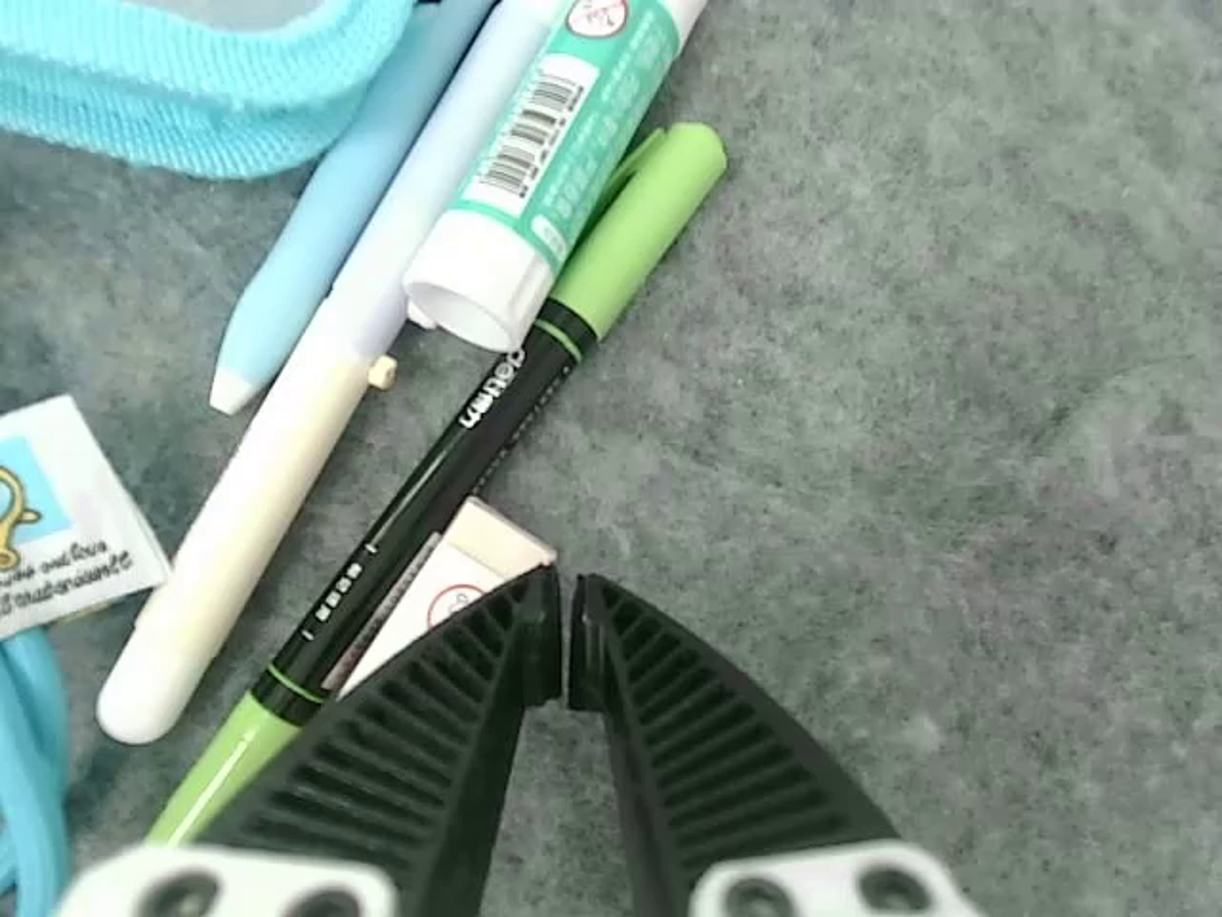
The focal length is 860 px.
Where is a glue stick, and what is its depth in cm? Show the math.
Position in the image: (556, 161)
Endpoints: (498, 125), (603, 183)
Apparent size = sqrt((603 - 498)^2 + (183 - 125)^2) = 120 px
Real size ≈ 1.8 cm
Distance from the camera = focal length * real size / apparent size = 860 * 1.8 / 120 = 12.9 cm
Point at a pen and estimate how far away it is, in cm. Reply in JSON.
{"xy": [449, 461], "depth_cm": 13.2}
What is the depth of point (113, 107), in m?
0.12
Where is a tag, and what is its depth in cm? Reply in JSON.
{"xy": [67, 526], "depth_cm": 11.7}
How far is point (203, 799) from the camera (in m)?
0.12
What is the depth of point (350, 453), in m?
0.14
